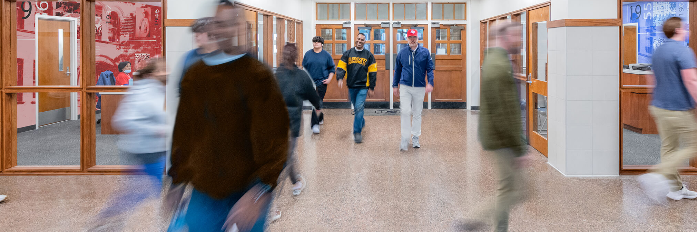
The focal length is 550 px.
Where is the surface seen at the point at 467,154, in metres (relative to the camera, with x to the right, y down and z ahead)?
(1.45, 0.47, 6.60)

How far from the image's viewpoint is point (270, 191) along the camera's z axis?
6.05ft

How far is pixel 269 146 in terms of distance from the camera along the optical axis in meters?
1.79

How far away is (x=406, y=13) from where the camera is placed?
477 inches

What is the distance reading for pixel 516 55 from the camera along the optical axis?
306 cm

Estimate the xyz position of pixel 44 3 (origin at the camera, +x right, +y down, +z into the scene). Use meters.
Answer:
(-5.31, -1.97, 10.07)

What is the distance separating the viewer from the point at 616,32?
530cm

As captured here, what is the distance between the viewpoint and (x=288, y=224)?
156 inches

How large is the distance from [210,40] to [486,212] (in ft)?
6.99

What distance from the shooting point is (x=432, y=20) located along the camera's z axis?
1196 cm

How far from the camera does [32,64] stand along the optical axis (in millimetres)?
9987

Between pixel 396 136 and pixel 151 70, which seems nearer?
pixel 151 70

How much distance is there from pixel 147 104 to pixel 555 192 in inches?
144

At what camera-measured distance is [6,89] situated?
19.2 ft

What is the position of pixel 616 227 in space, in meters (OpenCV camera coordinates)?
(1.88, 0.78, 3.75)

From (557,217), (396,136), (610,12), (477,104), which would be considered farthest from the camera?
(477,104)

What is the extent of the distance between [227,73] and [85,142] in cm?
473

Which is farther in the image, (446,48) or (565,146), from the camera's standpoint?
(446,48)

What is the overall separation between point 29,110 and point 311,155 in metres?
5.85

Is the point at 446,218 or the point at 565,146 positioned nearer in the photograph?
the point at 446,218

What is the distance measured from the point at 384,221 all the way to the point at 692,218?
2.28 metres

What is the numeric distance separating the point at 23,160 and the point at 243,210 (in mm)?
6252

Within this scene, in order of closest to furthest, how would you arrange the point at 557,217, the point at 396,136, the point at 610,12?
1. the point at 557,217
2. the point at 610,12
3. the point at 396,136
